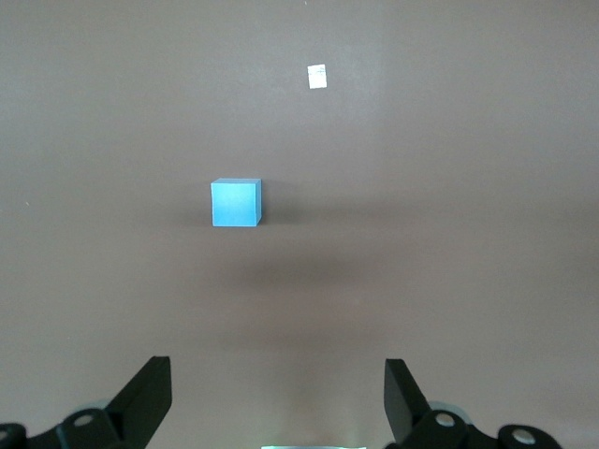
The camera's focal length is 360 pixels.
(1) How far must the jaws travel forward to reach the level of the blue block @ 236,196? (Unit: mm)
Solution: Something like 334 millimetres.
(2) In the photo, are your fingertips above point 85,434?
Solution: Yes.
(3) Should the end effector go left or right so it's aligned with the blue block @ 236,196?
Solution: Left for the blue block @ 236,196.
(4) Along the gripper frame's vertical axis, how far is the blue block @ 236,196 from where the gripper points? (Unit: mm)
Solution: You'd move 76 millimetres up.
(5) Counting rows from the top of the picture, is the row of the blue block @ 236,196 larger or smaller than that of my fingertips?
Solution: The row number is smaller for the blue block @ 236,196.
